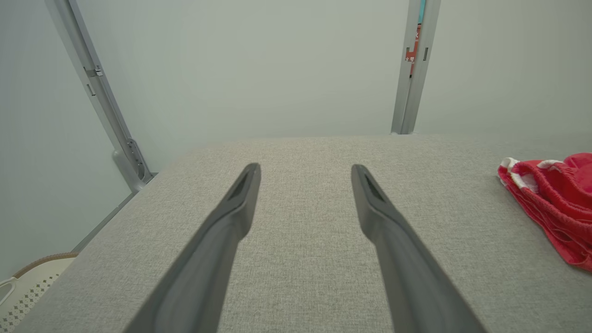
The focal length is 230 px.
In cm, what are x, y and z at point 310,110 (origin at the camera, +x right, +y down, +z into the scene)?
(5.0, -16.1, 74.8)

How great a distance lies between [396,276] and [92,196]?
889 mm

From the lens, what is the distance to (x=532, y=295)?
17.5 cm

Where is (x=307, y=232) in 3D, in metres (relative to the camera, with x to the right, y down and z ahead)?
(0.013, 0.081, 0.249)

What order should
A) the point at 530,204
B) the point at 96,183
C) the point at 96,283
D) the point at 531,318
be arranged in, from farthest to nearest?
1. the point at 96,183
2. the point at 530,204
3. the point at 96,283
4. the point at 531,318

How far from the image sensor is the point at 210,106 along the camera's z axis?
0.77 metres

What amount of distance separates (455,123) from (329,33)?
49.7 cm

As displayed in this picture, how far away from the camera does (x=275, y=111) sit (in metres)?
0.76

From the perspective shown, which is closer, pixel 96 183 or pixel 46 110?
pixel 46 110

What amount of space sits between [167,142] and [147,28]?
38.9cm

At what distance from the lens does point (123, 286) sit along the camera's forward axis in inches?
8.43

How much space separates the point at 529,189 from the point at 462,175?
0.08 meters

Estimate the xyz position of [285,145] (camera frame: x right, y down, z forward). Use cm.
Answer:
(-1.9, -2.6, 43.6)

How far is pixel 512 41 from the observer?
59.6 centimetres

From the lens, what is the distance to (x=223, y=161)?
406 millimetres

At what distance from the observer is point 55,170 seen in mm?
565

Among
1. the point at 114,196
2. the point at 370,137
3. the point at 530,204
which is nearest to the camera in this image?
the point at 530,204

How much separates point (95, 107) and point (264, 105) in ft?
1.72

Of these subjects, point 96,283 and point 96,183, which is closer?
point 96,283

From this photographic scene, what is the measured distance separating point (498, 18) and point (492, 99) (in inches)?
8.92

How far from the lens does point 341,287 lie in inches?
7.82

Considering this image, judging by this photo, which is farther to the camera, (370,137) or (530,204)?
(370,137)

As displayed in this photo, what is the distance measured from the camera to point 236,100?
0.75 meters
